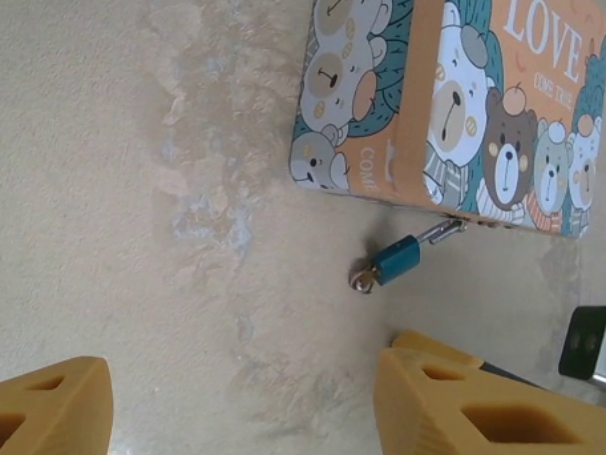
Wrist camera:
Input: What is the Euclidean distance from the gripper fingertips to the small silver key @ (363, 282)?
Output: Distance from the claw tips to the small silver key @ (363, 282) is estimated at 19.9 centimeters.
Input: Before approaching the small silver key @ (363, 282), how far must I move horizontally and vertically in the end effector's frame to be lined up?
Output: To center the small silver key @ (363, 282) on the tool axis, the gripper moves 6.8 centimeters to the right and 9.7 centimeters down.
